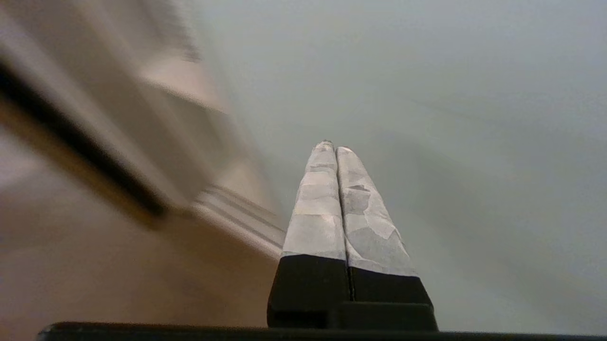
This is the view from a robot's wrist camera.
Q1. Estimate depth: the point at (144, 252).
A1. 1.031 m.

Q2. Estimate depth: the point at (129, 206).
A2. 0.912 m.

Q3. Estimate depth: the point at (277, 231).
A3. 0.931 m.

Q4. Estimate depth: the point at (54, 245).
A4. 1.093 m.

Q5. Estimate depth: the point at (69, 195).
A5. 1.205 m.

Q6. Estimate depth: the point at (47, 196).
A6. 1.220 m.

